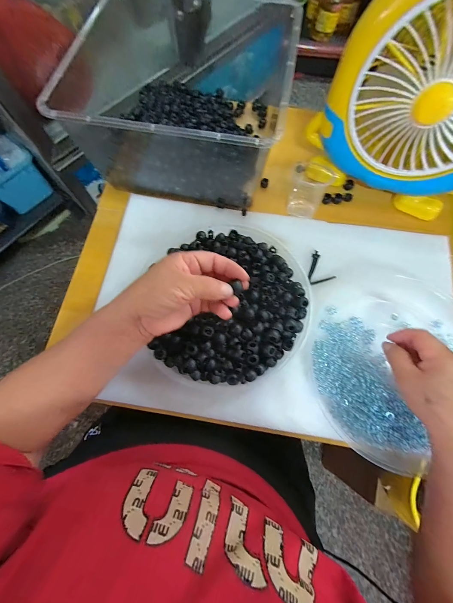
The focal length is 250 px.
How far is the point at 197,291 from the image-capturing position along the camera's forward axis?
222mm

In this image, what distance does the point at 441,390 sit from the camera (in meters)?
0.237

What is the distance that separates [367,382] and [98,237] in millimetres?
454

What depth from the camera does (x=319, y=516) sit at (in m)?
0.766

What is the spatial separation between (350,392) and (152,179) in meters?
0.441

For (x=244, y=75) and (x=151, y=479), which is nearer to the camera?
(x=151, y=479)

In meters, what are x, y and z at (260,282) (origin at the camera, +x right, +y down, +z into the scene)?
(0.045, -0.025, 0.325)

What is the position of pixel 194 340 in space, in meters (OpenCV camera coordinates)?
(-0.037, 0.047, 0.293)

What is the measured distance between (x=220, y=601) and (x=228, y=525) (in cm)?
4.3

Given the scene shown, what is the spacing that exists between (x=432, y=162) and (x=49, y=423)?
0.567 m

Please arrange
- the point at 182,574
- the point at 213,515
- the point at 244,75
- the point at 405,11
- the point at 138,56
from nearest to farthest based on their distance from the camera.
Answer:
the point at 182,574
the point at 213,515
the point at 405,11
the point at 138,56
the point at 244,75

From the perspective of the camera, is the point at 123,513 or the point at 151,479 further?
the point at 151,479

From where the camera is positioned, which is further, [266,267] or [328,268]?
[328,268]

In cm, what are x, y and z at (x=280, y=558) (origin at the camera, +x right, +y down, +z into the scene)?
(4.1, 19.6, 18.8)

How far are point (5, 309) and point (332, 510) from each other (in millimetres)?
1320

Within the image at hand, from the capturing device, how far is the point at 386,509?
0.494m

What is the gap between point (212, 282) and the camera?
23.2cm

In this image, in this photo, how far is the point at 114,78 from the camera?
2.874 feet

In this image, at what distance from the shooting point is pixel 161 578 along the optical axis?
0.524 ft

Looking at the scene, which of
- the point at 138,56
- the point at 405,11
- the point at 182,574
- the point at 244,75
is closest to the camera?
the point at 182,574

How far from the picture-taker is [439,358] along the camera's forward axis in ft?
0.801

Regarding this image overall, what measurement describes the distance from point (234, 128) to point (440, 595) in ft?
2.207

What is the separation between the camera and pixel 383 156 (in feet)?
1.208
